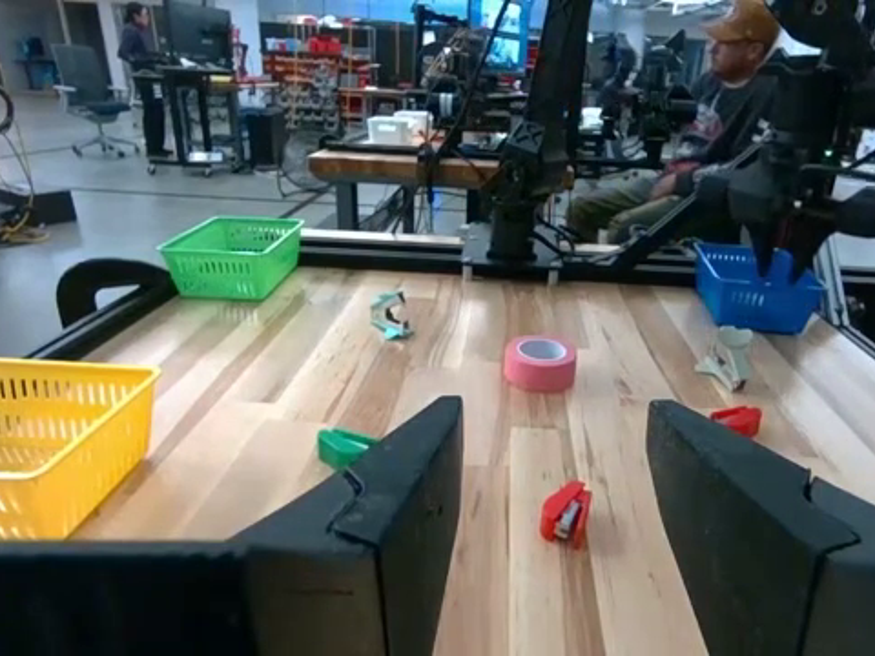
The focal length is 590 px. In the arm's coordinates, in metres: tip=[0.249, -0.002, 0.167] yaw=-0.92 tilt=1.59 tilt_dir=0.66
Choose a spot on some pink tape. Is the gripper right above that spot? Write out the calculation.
Pink tape: at (540, 356)
Where the gripper would land: below the image
Error right in the image ≈ 0.024 m
Error up in the image ≈ 0.380 m
Image right, in the arm's axes = (cos(yaw), sin(yaw)) = (cos(-0.92), sin(-0.92)) = (0.606, -0.796)
Image up, in the arm's axes = (-sin(yaw), cos(yaw)) = (0.796, 0.606)
Move = error right * image right + error up * image up = 0.024 * (0.606, -0.796) + 0.380 * (0.796, 0.606) = (0.317, 0.211) m
Goal = tip + move = (0.249, -0.002) + (0.317, 0.211) = (0.566, 0.209) m
Length of the move = sqrt(0.317^2 + 0.211^2) = 0.381 m
Lined up (within 0.02 m)? 0.381 >= 0.02, so no
